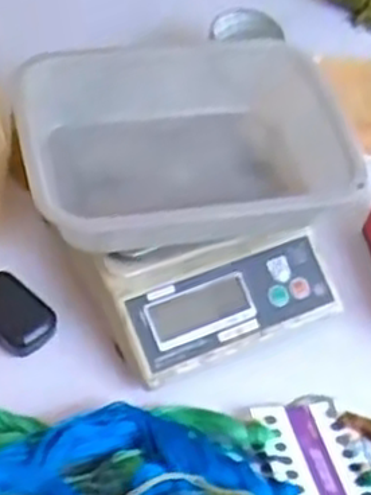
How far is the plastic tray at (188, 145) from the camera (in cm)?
82.5
